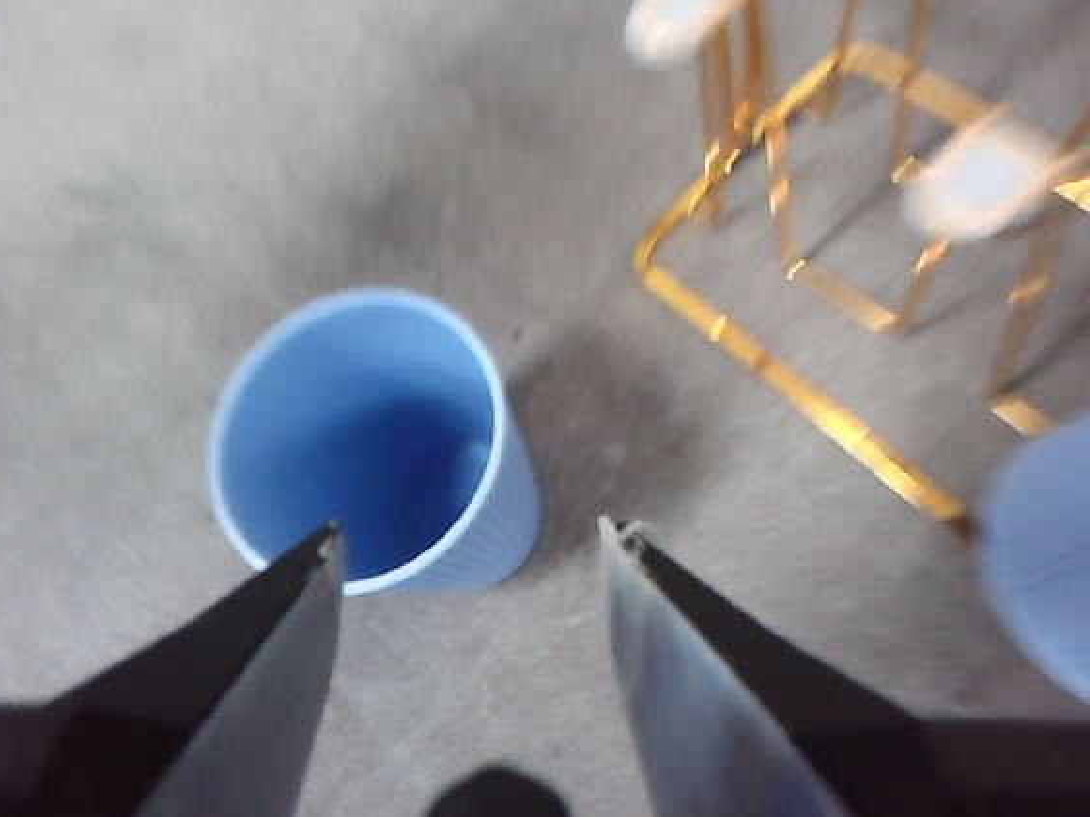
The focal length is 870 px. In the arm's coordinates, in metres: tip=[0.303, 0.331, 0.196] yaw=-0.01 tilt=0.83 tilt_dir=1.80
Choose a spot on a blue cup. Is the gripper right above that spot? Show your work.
Blue cup: at (366, 420)
Spot straight below the gripper: (612, 671)
Gap right in the picture ≈ -0.074 m
Gap up in the picture ≈ 0.077 m
Picture right, in the arm's axes = (cos(yaw), sin(yaw)) = (cos(-0.01), sin(-0.01)) = (1.000, -0.010)
Picture up, in the arm's axes = (-sin(yaw), cos(yaw)) = (0.010, 1.000)
Move = gap right × picture right + gap up × picture up = -0.074 × (1.000, -0.010) + 0.077 × (0.010, 1.000) = (-0.073, 0.078) m
New position = tip + move = (0.303, 0.331) + (-0.073, 0.078) = (0.230, 0.409) m
Distance to move = √((-0.073)² + 0.078²) = 0.107 m
Lined up (within 0.02 m)? 0.107 ≥ 0.02, so no
